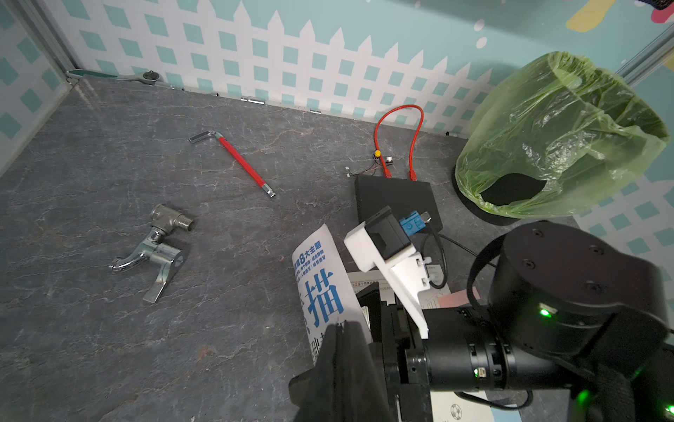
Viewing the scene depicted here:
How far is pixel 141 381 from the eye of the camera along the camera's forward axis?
10.22 inches

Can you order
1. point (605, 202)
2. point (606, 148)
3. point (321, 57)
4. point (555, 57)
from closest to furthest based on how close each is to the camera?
point (606, 148)
point (555, 57)
point (321, 57)
point (605, 202)

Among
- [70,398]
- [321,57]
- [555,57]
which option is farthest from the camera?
[321,57]

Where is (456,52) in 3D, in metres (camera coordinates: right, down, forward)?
(0.252, -0.309, 0.513)

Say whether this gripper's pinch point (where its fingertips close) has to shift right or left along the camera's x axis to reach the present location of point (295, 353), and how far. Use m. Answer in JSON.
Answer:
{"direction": "left", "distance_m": 0.058}

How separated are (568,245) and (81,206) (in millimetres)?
539

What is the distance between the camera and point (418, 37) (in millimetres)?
484

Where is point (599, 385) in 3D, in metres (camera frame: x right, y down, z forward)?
(0.134, 0.088, 0.122)

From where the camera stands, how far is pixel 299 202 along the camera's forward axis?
1.392 ft

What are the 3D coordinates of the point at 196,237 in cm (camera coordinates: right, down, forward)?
(-21.4, 4.5, 35.2)

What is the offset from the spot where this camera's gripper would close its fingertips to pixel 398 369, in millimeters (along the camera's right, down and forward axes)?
(37, 48, 55)

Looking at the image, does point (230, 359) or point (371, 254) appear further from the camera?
point (230, 359)

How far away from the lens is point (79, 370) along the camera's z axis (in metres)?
0.25

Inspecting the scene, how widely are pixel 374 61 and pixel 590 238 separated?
496mm

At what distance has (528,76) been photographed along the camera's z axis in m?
0.37

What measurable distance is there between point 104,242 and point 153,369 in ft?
0.57

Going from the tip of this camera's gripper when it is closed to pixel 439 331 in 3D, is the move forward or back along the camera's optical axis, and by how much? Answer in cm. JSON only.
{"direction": "forward", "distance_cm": 8.2}

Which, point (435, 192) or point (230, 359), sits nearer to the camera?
point (230, 359)

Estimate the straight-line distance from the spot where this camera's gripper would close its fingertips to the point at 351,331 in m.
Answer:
0.01

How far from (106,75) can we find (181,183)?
303 mm

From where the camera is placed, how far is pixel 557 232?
142 mm

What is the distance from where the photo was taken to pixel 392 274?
0.18m

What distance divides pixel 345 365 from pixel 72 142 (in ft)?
1.81

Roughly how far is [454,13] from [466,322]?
1.716ft

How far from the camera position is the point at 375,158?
519 millimetres

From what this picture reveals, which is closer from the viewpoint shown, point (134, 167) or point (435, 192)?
point (134, 167)

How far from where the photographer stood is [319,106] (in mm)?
592
